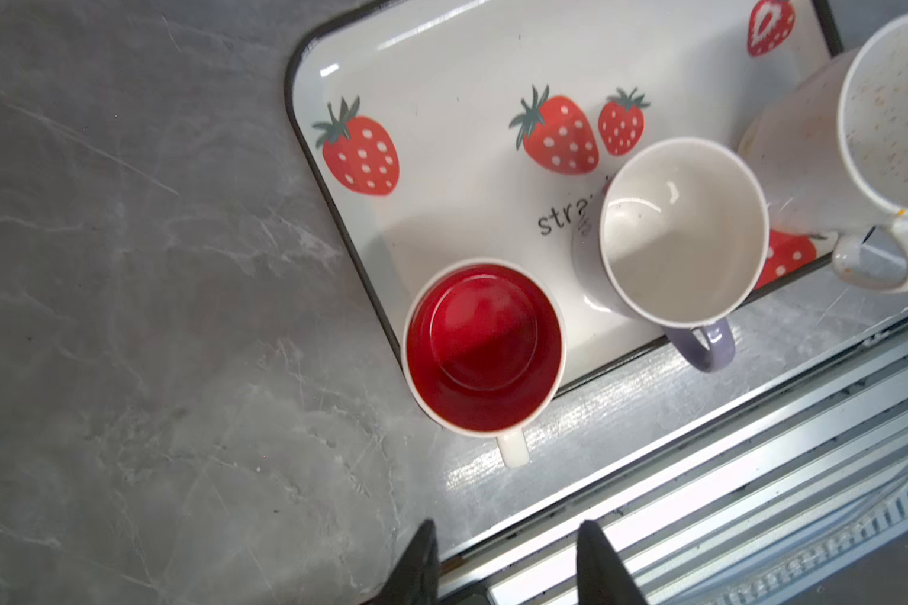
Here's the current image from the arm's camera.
Q: Does this frame include the tray? Answer yes or no.
A: Yes
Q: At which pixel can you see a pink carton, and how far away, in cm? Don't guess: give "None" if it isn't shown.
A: None
